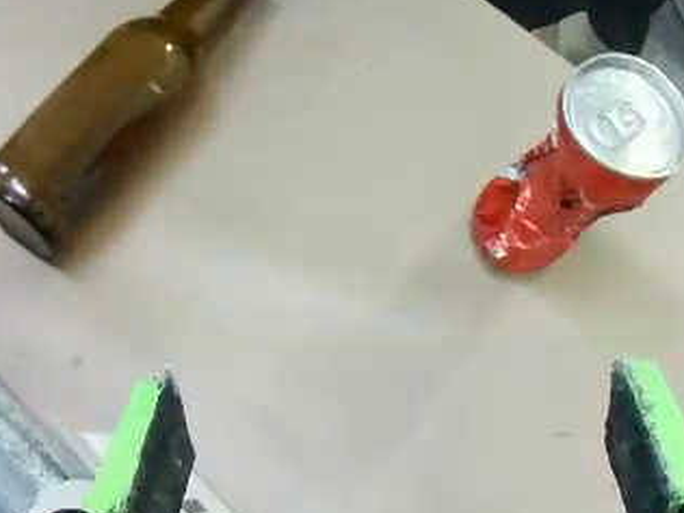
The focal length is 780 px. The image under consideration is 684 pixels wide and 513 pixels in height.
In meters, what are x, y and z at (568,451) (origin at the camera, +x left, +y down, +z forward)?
(-0.098, 0.087, 0.328)

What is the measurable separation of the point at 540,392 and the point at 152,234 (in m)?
0.190

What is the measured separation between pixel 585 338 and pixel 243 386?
157 mm

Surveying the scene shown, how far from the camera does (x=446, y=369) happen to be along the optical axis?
34.1 centimetres

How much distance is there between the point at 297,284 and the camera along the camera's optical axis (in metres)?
0.353

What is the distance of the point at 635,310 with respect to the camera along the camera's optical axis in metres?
0.360

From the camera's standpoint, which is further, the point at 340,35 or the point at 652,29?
the point at 652,29

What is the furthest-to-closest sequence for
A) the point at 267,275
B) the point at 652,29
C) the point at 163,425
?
the point at 652,29 > the point at 267,275 > the point at 163,425

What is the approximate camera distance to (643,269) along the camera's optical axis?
1.215 feet

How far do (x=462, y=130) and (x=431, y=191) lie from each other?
0.042m

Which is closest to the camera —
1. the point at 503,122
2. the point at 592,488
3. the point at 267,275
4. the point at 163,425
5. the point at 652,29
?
the point at 163,425

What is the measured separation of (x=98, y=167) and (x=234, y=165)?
0.071 m

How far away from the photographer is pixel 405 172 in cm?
38.3

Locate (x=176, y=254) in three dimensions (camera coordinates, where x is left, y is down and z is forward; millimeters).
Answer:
(76, 0, 354)

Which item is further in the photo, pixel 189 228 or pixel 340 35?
pixel 340 35

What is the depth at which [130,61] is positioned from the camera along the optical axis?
0.339 metres

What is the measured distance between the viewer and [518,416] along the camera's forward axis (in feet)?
1.095

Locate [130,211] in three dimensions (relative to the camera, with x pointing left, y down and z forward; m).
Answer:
(0.100, -0.020, 0.361)

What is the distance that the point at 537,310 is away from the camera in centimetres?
35.7

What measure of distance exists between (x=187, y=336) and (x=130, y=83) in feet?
0.377

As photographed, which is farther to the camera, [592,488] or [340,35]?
[340,35]

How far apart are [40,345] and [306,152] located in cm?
15.7

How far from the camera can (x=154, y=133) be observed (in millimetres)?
380
